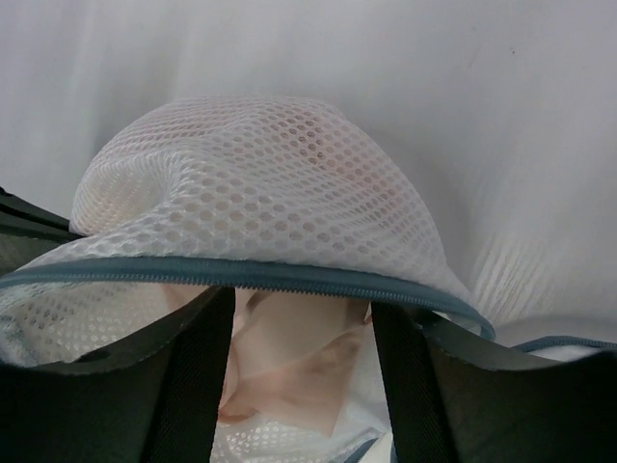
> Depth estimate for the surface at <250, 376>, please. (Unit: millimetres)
~158 millimetres
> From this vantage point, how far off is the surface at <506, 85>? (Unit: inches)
~6.6 inches
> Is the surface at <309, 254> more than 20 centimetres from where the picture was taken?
No
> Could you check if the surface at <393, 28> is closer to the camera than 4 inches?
No
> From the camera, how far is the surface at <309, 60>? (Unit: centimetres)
~20.0 centimetres
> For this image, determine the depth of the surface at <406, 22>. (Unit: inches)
~7.1 inches
